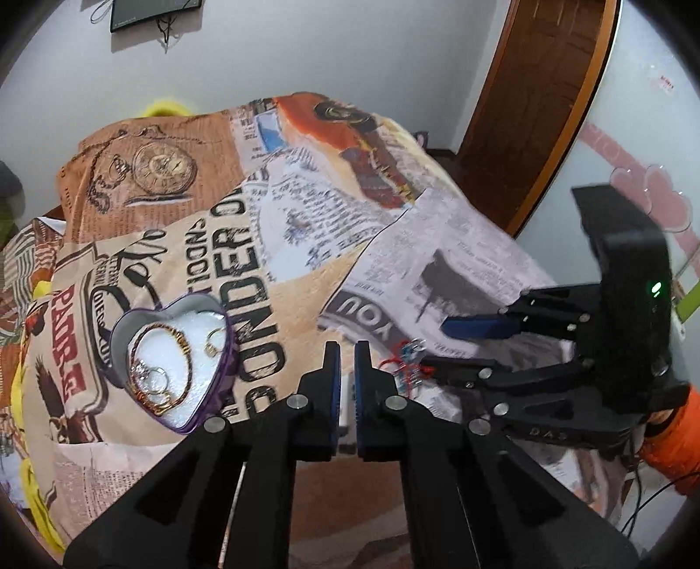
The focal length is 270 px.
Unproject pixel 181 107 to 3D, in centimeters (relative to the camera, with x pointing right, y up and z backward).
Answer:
(-77.2, 79.3, -84.8)

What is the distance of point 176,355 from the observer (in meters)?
0.154

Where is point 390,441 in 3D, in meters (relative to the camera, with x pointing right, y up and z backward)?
(0.011, -0.046, -0.067)

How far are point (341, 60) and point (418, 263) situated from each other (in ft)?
4.634

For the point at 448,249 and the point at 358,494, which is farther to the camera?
the point at 448,249

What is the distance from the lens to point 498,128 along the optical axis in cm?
150.7

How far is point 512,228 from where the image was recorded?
1143mm

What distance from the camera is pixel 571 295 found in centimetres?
14.6

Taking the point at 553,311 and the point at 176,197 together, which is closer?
the point at 553,311

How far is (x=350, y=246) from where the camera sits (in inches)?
9.58

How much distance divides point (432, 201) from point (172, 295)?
33.5 cm

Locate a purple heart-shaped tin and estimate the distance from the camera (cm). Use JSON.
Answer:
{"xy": [175, 359], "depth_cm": 15.3}

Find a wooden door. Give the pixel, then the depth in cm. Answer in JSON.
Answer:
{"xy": [534, 110], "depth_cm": 119.3}

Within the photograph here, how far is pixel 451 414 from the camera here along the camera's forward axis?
14.7 cm

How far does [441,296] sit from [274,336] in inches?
5.69

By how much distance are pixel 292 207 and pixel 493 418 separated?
0.907ft

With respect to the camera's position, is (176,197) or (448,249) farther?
(176,197)

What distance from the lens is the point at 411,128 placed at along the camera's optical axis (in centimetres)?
166.7

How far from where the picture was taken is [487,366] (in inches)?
5.31
